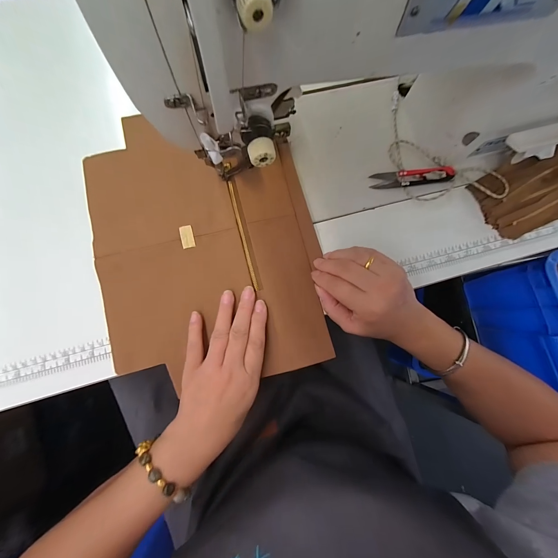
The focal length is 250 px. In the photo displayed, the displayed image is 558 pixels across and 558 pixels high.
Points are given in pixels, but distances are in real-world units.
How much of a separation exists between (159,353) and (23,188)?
0.32m

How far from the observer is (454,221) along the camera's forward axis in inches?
12.58

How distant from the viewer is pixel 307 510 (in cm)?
21.4

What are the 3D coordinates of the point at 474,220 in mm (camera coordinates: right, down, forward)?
(249, -74, 325)

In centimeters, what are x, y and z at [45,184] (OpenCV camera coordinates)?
(-35.1, -14.3, 38.3)

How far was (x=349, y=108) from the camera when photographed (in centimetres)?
34.8

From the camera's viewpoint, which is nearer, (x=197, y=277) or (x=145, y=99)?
(x=145, y=99)

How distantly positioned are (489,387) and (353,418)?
7.72 inches

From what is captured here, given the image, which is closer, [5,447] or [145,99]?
[145,99]

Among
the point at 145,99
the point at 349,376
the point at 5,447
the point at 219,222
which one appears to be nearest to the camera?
the point at 145,99

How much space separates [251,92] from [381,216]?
216 millimetres

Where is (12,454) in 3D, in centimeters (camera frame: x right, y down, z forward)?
(-63.9, 42.1, 61.0)

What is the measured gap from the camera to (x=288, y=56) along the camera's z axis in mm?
155

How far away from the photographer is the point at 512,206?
1.028 ft

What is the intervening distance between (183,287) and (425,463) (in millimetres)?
998

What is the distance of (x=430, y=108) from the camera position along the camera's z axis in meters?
0.30

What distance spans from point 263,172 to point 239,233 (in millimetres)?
83

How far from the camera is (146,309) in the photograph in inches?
11.32

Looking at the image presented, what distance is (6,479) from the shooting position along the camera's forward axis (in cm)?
59.6

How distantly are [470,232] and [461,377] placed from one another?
178mm

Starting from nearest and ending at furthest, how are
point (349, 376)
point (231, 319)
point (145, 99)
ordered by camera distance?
point (145, 99), point (231, 319), point (349, 376)

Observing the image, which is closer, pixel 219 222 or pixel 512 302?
pixel 219 222

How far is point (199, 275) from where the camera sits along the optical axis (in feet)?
0.97
